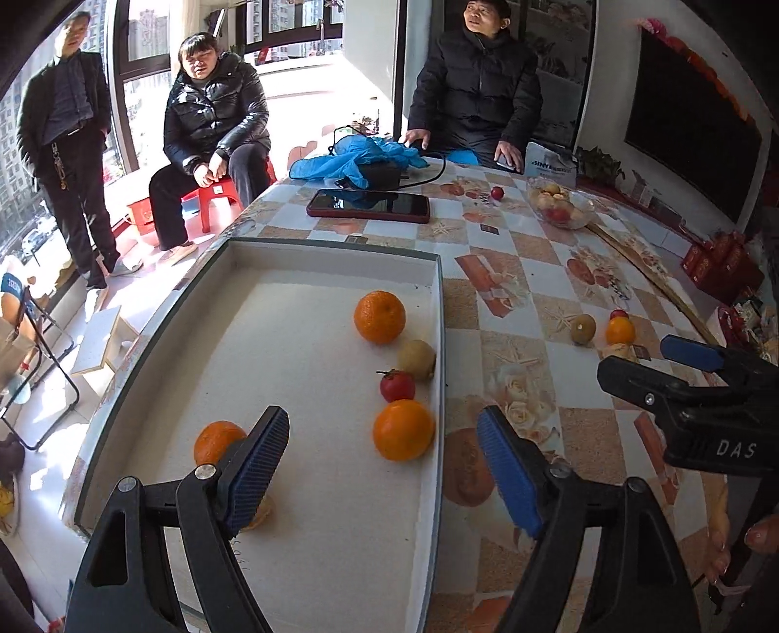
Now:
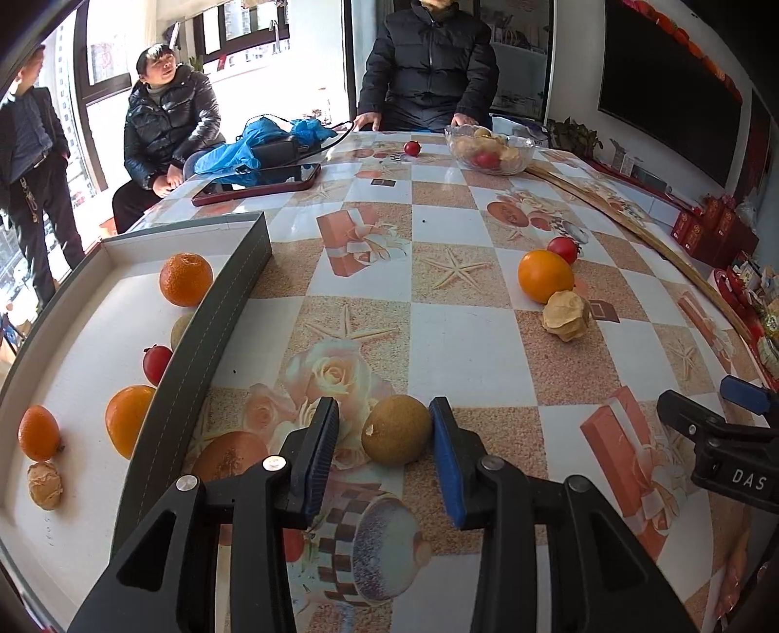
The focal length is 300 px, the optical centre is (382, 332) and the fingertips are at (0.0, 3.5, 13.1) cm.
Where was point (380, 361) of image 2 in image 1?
[538, 378]
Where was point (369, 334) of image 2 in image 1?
[528, 361]
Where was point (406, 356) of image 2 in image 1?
[550, 376]
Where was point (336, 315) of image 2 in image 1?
[506, 347]
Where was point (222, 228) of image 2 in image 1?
[395, 259]
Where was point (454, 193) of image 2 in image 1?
[542, 247]
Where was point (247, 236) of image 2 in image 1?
[439, 278]
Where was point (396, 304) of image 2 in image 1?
[537, 341]
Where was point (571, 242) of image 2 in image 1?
[621, 299]
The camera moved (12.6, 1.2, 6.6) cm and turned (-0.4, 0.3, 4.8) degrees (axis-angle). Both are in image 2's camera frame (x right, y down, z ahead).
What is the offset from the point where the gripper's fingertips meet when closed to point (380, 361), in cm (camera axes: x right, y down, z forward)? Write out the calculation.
Match in image 1: (538, 378)
Lens distortion: too large to triangulate
Depth by eye ≈ 14.5 cm
Right of the camera = (x - centre x) × depth / focal length = (380 - 382) × 14.5 / 300 = -0.1 cm
Down from the camera = (y - centre y) × depth / focal length = (361 - 332) × 14.5 / 300 = 1.4 cm
From the fingertips = (right, down, depth) - fingertips = (-0.1, 1.4, 14.5) - (0.0, 3.5, 13.1) = (-0.1, -2.1, 1.4) cm
Is that point where the fingertips would close? no
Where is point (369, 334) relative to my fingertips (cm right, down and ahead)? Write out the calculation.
Match in image 1: (528, 361)
Lens distortion: too large to triangulate
Depth by eye ≈ 15.6 cm
Right of the camera = (x - centre x) × depth / focal length = (369 - 382) × 15.6 / 300 = -0.7 cm
Down from the camera = (y - centre y) × depth / focal length = (334 - 332) × 15.6 / 300 = 0.1 cm
From the fingertips = (right, down, depth) - fingertips = (-0.7, 0.1, 15.6) - (0.0, 3.5, 13.1) = (-0.7, -3.4, 2.5) cm
Is that point where the fingertips would close? no
